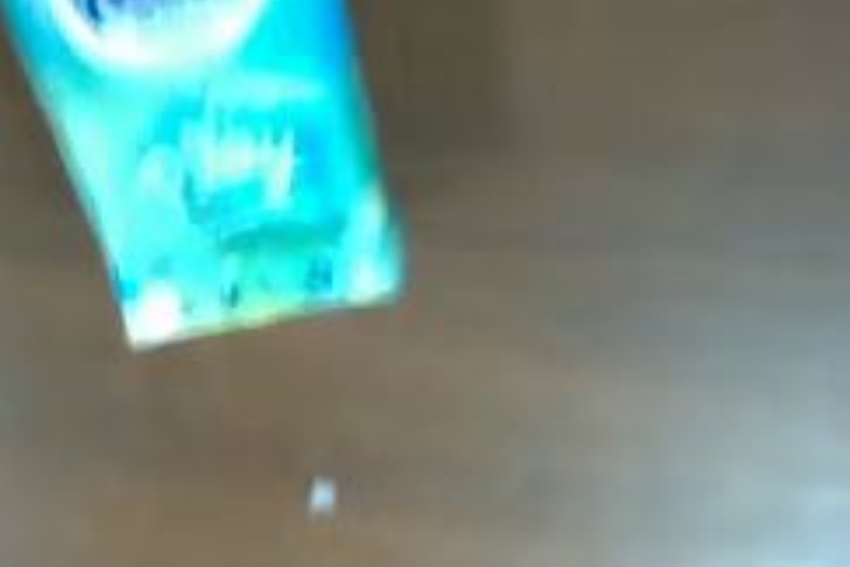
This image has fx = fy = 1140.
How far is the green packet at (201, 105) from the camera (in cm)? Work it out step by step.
Real size ≈ 5.4 cm
Endpoints: (58, 141), (353, 67)
Apparent size = √((353 - 58)² + (141 - 67)²) = 304 px
Depth = focal length · real size / apparent size = 1140 · 5.4 / 304 = 20.2 cm
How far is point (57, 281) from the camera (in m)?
0.25
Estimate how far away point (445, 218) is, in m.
0.24
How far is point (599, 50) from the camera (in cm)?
22.4
